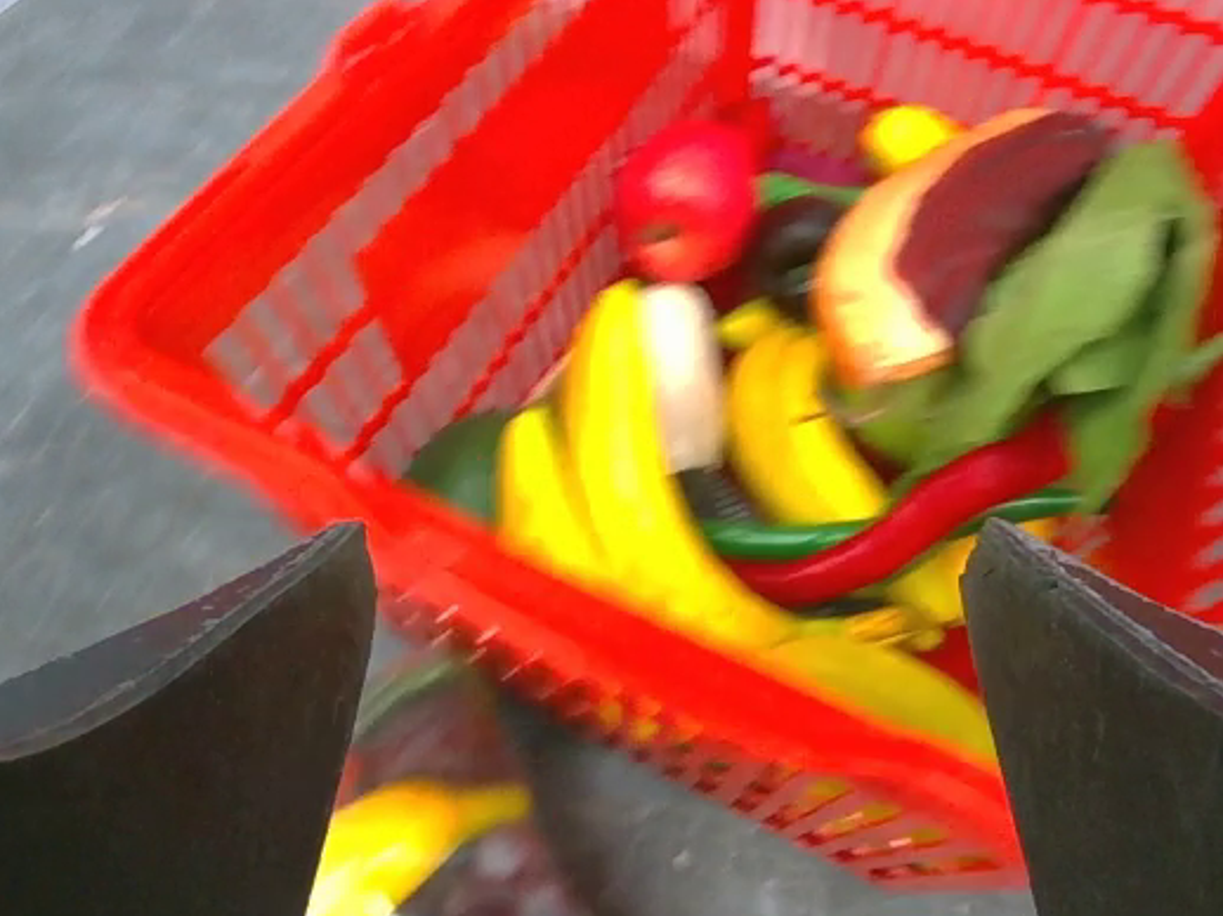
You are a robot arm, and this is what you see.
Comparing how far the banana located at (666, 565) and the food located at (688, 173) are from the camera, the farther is the food.
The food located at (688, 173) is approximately 6.5 cm in width.
